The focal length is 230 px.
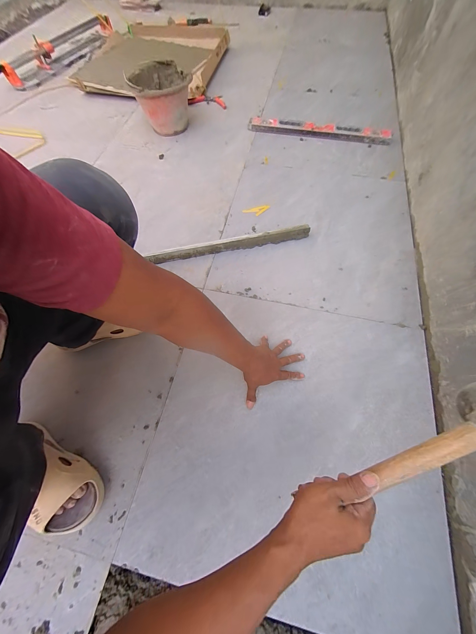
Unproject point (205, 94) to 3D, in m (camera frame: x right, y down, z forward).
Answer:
(-0.154, -1.061, 1.076)

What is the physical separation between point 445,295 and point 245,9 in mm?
2418

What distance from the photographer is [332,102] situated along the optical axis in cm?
106.6

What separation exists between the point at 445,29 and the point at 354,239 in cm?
85.5

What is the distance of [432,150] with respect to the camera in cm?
72.5

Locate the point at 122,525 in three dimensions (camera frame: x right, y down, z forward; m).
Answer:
(-0.220, 0.400, 0.432)

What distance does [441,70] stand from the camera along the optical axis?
779mm

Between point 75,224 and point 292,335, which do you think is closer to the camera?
point 75,224

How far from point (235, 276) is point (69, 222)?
0.502 m

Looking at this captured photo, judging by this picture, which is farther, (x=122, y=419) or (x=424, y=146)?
(x=424, y=146)

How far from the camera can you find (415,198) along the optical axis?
0.771 m

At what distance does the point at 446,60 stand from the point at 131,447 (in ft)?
4.934

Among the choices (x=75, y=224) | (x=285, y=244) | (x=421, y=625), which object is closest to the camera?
(x=75, y=224)

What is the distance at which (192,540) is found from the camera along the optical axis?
1.402ft

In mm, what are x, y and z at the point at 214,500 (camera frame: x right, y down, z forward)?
(-48, 366, 452)

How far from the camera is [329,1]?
1.683 metres

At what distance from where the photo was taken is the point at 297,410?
514 millimetres

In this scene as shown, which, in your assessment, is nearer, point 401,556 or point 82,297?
point 82,297

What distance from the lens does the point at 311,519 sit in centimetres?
25.1

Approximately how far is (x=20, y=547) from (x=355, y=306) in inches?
34.46

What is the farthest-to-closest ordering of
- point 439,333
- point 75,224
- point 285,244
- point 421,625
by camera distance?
point 285,244, point 439,333, point 421,625, point 75,224

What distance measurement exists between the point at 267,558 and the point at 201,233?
2.400 ft

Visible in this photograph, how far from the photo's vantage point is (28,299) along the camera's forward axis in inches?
7.25
